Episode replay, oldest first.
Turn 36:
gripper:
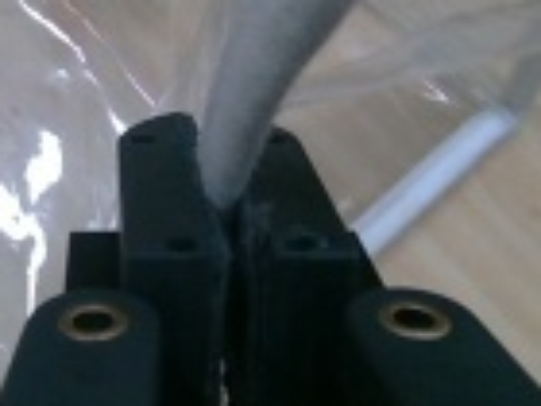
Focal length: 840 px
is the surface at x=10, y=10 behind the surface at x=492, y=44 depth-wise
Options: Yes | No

No

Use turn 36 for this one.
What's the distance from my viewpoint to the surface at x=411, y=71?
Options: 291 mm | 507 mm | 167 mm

291 mm

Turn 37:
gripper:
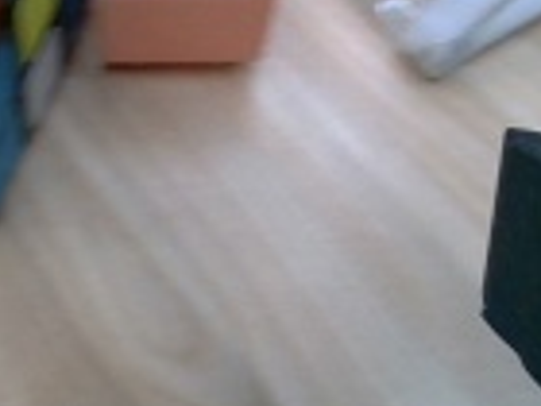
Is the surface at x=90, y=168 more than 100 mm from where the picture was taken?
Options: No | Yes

Yes

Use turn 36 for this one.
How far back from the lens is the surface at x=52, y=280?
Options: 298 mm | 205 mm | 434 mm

205 mm

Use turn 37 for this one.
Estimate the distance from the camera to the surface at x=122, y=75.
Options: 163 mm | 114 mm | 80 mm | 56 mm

163 mm

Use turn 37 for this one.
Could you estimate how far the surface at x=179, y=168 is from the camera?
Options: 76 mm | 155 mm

155 mm

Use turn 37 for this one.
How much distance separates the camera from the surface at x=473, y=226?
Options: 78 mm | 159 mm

159 mm

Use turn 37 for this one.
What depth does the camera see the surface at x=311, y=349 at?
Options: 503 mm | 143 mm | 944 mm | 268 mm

143 mm

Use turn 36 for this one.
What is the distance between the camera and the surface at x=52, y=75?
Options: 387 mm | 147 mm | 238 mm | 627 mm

238 mm

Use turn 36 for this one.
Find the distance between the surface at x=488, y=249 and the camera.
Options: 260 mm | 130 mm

260 mm

